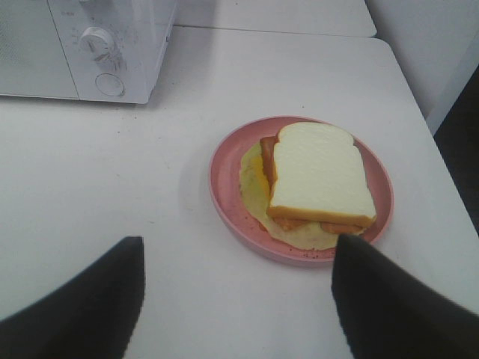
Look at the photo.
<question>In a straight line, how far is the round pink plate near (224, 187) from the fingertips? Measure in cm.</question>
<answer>Roughly 31.4 cm</answer>
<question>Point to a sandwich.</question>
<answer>(318, 176)</answer>
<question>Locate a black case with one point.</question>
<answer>No black case visible</answer>
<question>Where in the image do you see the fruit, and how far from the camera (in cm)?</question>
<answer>No fruit in this image</answer>
